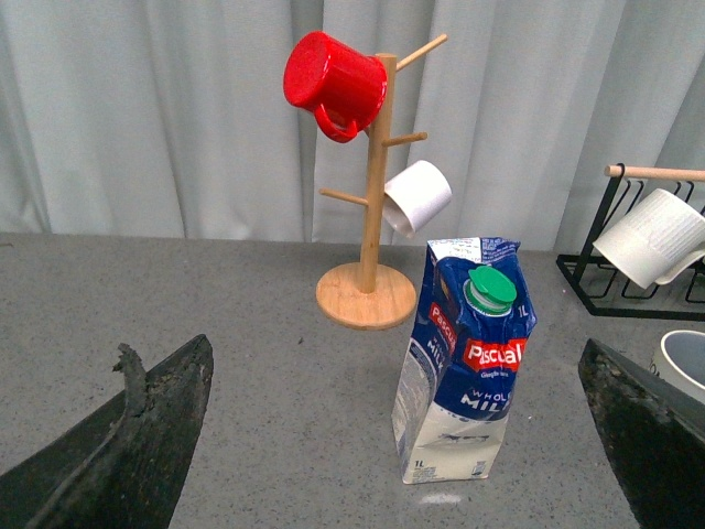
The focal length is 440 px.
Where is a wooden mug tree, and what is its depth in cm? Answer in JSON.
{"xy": [364, 294], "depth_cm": 56.2}
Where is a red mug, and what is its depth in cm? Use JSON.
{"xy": [334, 82], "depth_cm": 37.1}
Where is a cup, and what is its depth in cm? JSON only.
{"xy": [657, 239], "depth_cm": 50.0}
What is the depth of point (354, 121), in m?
0.406
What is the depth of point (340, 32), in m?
0.520
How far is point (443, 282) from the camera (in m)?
0.287
